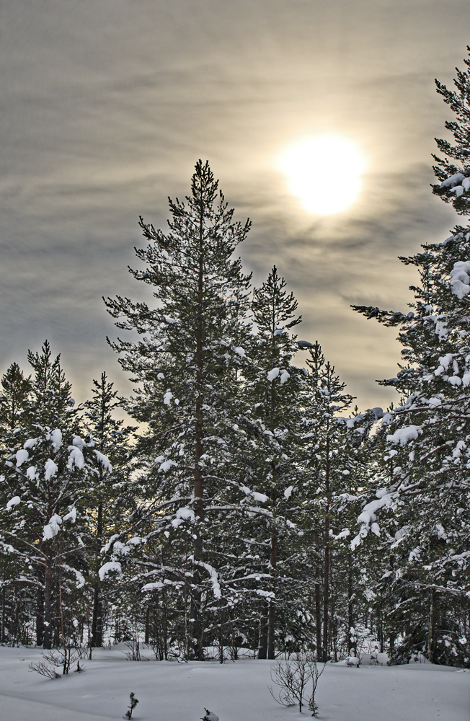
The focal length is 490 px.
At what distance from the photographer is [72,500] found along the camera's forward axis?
1834 centimetres

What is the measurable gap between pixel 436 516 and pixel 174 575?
7629 mm

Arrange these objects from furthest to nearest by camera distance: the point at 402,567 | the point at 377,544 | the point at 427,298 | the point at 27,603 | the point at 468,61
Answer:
the point at 27,603, the point at 427,298, the point at 402,567, the point at 468,61, the point at 377,544

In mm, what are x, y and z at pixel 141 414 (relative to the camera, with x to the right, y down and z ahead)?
(-2906, 1694, 15117)

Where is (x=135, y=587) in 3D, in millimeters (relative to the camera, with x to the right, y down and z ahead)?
(-3034, 6940, 14867)

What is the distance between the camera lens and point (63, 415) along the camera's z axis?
719 inches

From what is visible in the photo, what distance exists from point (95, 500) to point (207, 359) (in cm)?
682

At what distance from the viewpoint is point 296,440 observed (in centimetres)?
1675

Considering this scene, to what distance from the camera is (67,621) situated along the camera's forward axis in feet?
56.9

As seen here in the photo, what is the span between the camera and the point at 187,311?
1450cm

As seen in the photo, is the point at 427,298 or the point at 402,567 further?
the point at 427,298

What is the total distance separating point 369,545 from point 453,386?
3.82 meters

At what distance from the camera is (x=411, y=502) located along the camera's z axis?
10.2 meters

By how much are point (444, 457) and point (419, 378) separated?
256 centimetres

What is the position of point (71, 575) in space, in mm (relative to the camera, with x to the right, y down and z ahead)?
(-6041, 7961, 17969)

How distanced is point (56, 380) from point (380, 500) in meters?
14.5

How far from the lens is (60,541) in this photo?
1641cm

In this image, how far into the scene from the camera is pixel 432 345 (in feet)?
34.4

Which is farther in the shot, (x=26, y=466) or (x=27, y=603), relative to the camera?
(x=27, y=603)

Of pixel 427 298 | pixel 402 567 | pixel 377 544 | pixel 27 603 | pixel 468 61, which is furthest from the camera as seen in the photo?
pixel 27 603

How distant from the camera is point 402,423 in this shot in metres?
10.6

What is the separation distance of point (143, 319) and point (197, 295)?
191 centimetres

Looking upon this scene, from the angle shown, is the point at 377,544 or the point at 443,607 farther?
the point at 443,607
